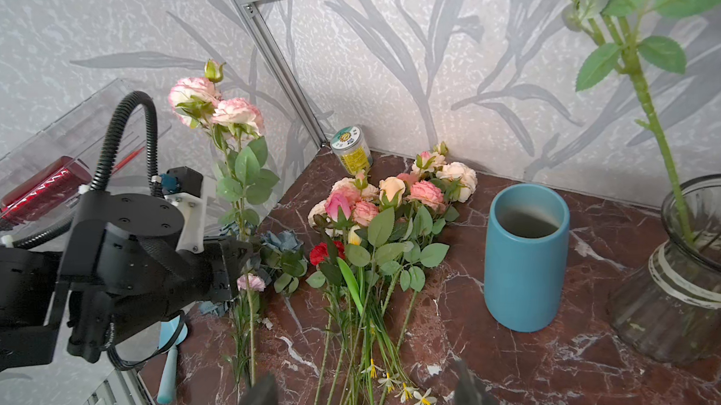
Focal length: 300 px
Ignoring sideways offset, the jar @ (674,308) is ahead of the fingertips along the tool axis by 164 millimeters.
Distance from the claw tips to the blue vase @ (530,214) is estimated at 312 millimeters.
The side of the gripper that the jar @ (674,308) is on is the right.
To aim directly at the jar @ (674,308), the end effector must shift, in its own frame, down.
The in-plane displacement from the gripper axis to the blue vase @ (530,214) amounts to 187 millimeters right and 62 millimeters down.
